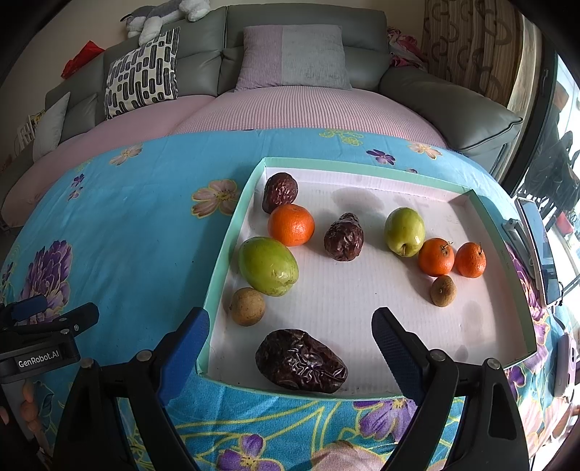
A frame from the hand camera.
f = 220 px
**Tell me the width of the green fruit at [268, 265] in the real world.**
46 millimetres

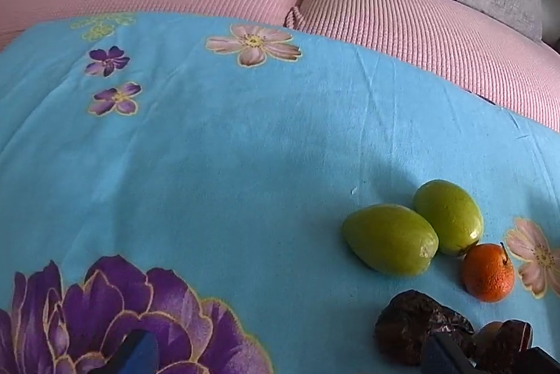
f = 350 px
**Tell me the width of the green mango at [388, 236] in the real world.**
35 millimetres

